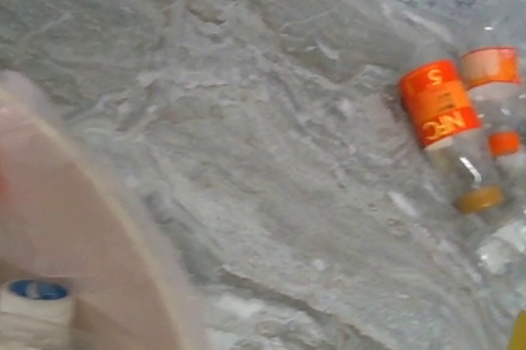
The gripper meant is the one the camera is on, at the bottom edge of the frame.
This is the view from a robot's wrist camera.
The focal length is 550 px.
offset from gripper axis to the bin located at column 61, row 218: Left by 5.3 centimetres and down by 2.4 centimetres
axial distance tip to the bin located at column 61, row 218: 7.1 centimetres
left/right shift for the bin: Left by 5.3 centimetres
